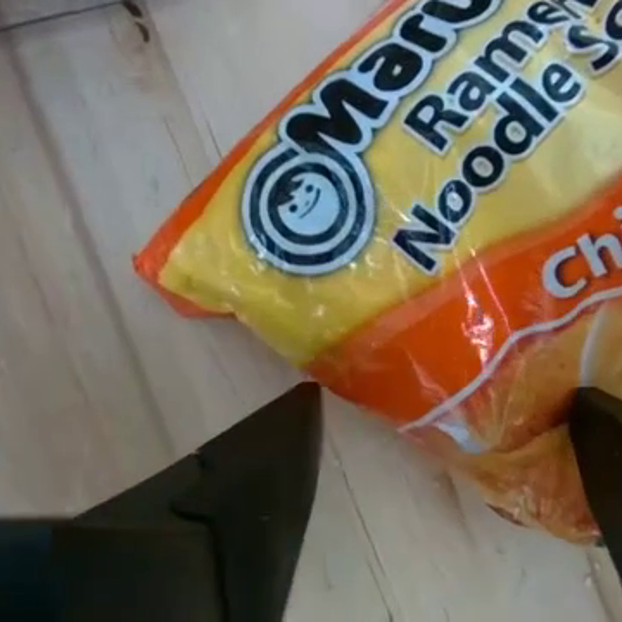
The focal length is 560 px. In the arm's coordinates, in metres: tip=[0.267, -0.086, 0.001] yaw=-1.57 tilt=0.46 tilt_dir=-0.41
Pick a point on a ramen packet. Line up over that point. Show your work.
Ramen packet: at (503, 225)
Spot straight below the gripper: (451, 409)
Offset right in the picture ≈ 0.002 m
Offset up in the picture ≈ 0.032 m
Picture right, in the arm's axes = (cos(yaw), sin(yaw)) = (cos(-1.57), sin(-1.57)) = (0.001, -1.000)
Picture up, in the arm's axes = (-sin(yaw), cos(yaw)) = (1.000, 0.001)
Move = offset right × picture right + offset up × picture up = 0.002 × (0.001, -1.000) + 0.032 × (1.000, 0.001) = (0.032, -0.002) m
Goal = tip + move = (0.267, -0.086) + (0.032, -0.002) = (0.299, -0.088) m
Distance to move = √(0.032² + (-0.002)²) = 0.032 m
Already lined up (within 0.02 m)? 0.032 ≥ 0.02, so no
